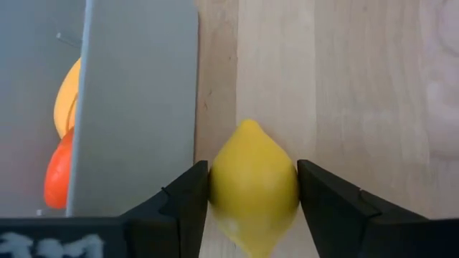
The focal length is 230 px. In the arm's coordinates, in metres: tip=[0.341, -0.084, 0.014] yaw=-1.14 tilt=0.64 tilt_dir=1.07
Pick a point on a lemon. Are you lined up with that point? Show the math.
Lemon: pixel (252, 183)
Going straight down, the gripper lands at: (253, 169)
Gap right in the picture ≈ 0.006 m
Gap up in the picture ≈ -0.005 m
Picture right, in the arm's axes = (cos(yaw), sin(yaw)) = (cos(-1.14), sin(-1.14)) = (0.418, -0.909)
Picture up, in the arm's axes = (-sin(yaw), cos(yaw)) = (0.909, 0.418)
Move = gap right × picture right + gap up × picture up = 0.006 × (0.418, -0.909) + (-0.005) × (0.909, 0.418) = (-0.002, -0.008) m
New position = tip + move = (0.341, -0.084) + (-0.002, -0.008) = (0.339, -0.092) m
Distance to move = √((-0.002)² + (-0.008)²) = 0.008 m
Lined up (within 0.02 m)? 0.008 < 0.02, so yes
